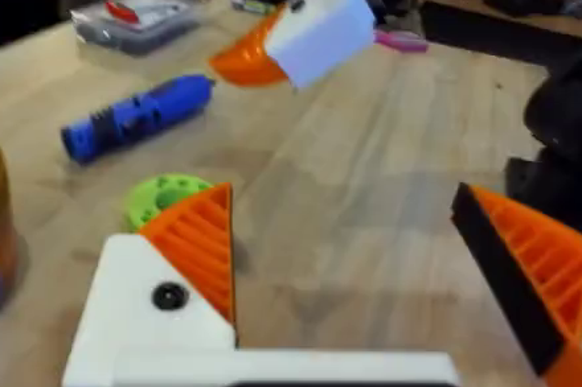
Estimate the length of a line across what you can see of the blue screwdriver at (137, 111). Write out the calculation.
True span ≈ 4.6 cm
Endpoints: (131, 96), (148, 135)
Span in the image = √((148 − 131)² + (135 − 96)²) = 43 px
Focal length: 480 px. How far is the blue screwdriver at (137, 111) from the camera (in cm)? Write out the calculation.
Depth = focal length × true span / span in the image = 480 × 4.6 / 43 = 51.3 cm
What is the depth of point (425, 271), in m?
0.412
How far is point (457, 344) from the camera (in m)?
0.353
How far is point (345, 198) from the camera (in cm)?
48.6
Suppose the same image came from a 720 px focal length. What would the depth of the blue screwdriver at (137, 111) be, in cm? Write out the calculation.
Depth = focal length × true span / span in the image = 720 × 4.6 / 43 = 77.0 cm
